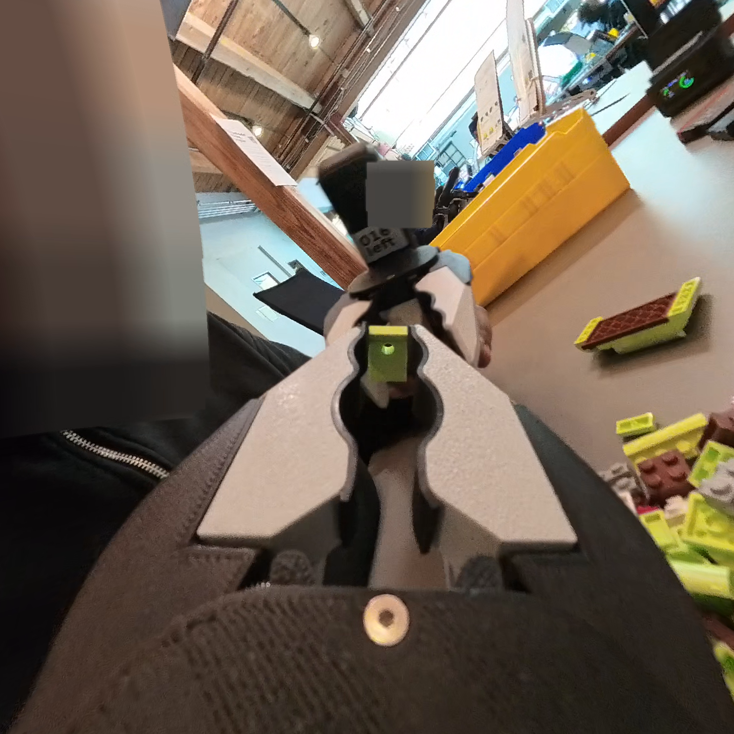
[request] Is it pixel <543, 407> or pixel <620, 65> that's farther from the camera?
[reply] pixel <620, 65>
[request] Find the depth of pixel <347, 10>. Answer in cm. Leave out the unit.
[reply] 464.9
[request] What's the distance from my viewpoint to pixel <681, 450> (cm)? Leave out the unit.
[reply] 14.0
[request] Distance of pixel <403, 513> from the lens (cm)? Leave out the unit.
[reply] 28.3
